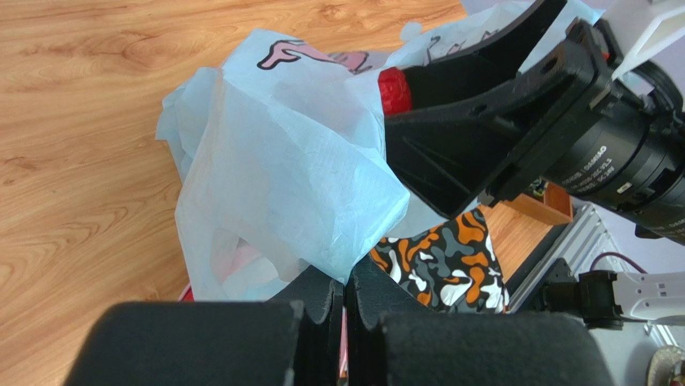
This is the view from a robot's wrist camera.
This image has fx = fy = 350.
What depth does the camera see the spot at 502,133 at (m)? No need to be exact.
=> Approximately 0.15 m
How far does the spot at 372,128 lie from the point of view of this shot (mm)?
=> Approximately 127 mm
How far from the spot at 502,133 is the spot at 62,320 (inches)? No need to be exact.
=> Approximately 16 in
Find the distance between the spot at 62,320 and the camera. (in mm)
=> Approximately 316 mm
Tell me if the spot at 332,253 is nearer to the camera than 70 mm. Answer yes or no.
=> No
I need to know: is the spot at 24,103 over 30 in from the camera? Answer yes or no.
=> No
